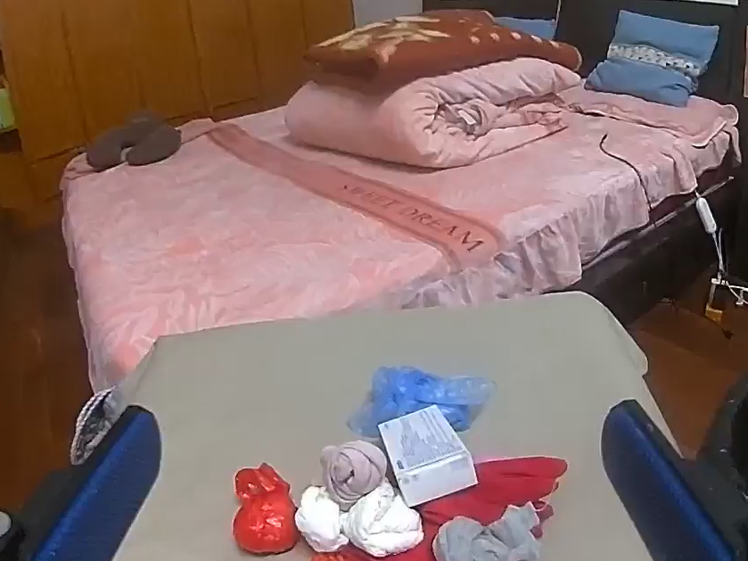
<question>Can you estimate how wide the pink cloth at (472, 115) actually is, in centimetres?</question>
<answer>~22.6 centimetres</answer>
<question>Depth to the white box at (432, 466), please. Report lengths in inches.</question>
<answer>~14.6 inches</answer>
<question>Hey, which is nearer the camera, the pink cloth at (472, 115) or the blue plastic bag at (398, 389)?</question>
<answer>the blue plastic bag</answer>
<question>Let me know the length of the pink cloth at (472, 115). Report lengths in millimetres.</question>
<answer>~820 millimetres</answer>
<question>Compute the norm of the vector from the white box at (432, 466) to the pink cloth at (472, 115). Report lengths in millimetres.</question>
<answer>~1115 millimetres</answer>
